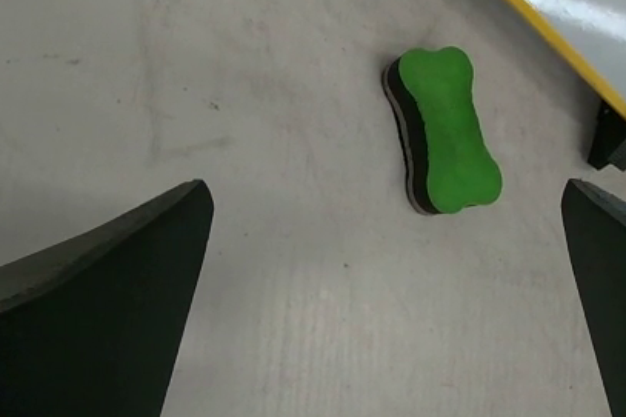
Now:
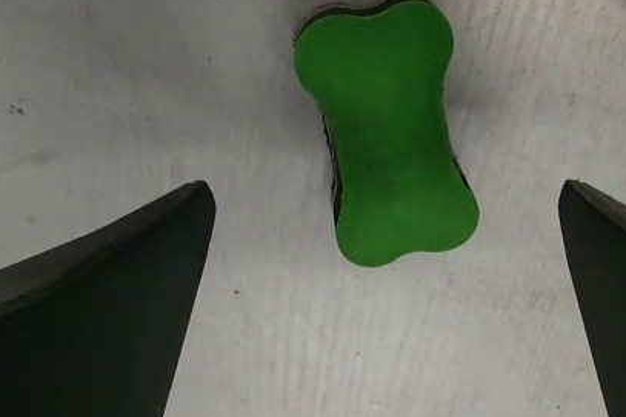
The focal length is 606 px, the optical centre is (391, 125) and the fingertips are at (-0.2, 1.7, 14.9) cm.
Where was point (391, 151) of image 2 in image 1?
[452, 129]
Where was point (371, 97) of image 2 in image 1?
[439, 93]
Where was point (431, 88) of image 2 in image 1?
[467, 93]
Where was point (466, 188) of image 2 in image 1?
[492, 160]
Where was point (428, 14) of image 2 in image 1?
[460, 53]
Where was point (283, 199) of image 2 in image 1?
[376, 186]
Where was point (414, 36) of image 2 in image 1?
[455, 62]
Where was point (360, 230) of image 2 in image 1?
[440, 182]
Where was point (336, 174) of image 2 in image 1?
[411, 163]
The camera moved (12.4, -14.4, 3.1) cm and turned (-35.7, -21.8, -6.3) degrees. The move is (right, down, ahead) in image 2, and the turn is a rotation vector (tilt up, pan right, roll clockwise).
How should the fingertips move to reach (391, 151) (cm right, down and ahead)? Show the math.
In image 1: (452, 129)
Lens distortion: small
Without the rotation = (452, 129) rotated by (35.7, 21.8, 6.3) degrees = (790, -315)
Disparity in y = -315 - 151 = -466 px
Pixels from centre = -315 - 125 = -440 px
Depth = (focal length * move down - pixels from centre * move ahead) / disparity = (606 * (-14.4) - (-440) * 3.1) / (-466) = (-8726.4 - (-1364)) / (-466) = -7362.4 / (-466) = 15.8 cm
Right of the camera = (x - centre x) * depth / focal length = (391 - 391) * 15.8 / 606 = 0.0 cm
Down from the camera = (y - centre y) * depth / focal length = (151 - 125) * 15.8 / 606 = 0.7 cm
Offset = (right, down, depth) - fingertips = (0.0, 0.7, 15.8) - (-0.2, 1.7, 14.9) = (0.2, -1.0, 0.9) cm
Would the fingertips close on that exact spot? maybe
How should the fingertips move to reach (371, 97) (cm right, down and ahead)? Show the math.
In image 1: (439, 93)
Lens distortion: small
Without the rotation = (439, 93) rotated by (35.7, 21.8, 6.3) degrees = (788, -379)
Disparity in y = -379 - 97 = -476 px
Pixels from centre = -379 - 125 = -504 px
Depth = (focal length * move down - pixels from centre * move ahead) / disparity = (606 * (-14.4) - (-504) * 3.1) / (-476) = (-8726.4 - (-1562.4)) / (-476) = -7164 / (-476) = 15.1 cm
Right of the camera = (x - centre x) * depth / focal length = (371 - 391) * 15.1 / 606 = -0.5 cm
Down from the camera = (y - centre y) * depth / focal length = (97 - 125) * 15.1 / 606 = -0.7 cm
Offset = (right, down, depth) - fingertips = (-0.5, -0.7, 15.1) - (-0.2, 1.7, 14.9) = (-0.3, -2.4, 0.2) cm
Would the fingertips close on that exact spot? no
